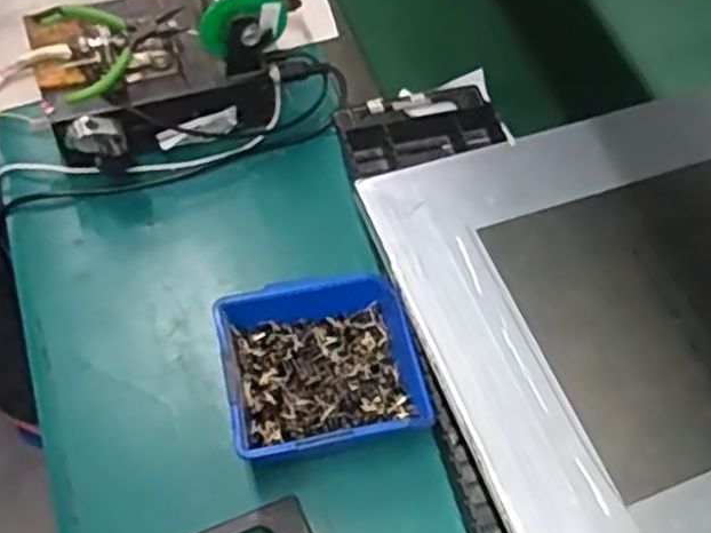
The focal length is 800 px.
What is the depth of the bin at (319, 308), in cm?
56.0
